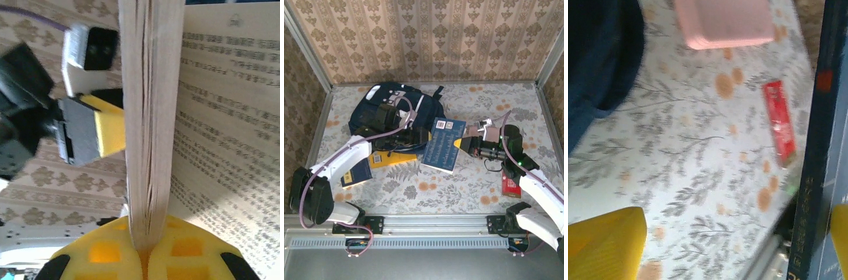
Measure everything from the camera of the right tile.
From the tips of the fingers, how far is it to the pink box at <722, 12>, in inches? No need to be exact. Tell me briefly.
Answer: The separation between the fingertips and the pink box at <722, 12> measures 12 inches.
